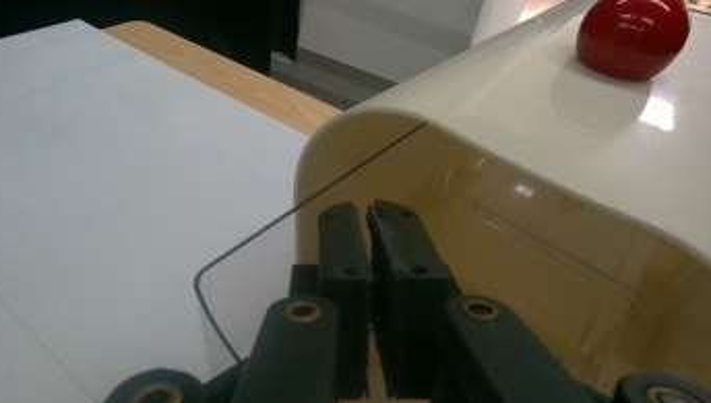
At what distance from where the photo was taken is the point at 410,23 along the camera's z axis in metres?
1.761

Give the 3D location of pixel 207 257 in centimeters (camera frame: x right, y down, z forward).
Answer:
(-11.5, 4.3, 33.9)

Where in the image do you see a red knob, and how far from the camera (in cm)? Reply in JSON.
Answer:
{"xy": [633, 29], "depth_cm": 12.8}

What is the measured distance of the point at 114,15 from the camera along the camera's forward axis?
3.739ft

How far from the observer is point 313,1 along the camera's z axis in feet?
6.327

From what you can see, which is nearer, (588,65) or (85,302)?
(588,65)

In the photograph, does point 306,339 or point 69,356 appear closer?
point 306,339

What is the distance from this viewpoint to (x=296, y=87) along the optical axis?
1.928 meters

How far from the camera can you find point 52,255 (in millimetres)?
317

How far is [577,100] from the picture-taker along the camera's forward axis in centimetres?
12.6

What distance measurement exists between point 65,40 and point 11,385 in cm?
48.9

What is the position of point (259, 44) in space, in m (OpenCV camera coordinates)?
(-0.316, -0.514, 1.463)

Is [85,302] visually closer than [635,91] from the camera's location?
No

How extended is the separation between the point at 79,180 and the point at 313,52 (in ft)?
5.955

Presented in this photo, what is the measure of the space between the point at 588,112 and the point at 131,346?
0.278m

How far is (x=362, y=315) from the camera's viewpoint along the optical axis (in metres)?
0.078

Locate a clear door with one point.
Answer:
[263, 267]

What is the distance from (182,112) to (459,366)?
482 millimetres

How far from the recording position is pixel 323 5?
1.909m
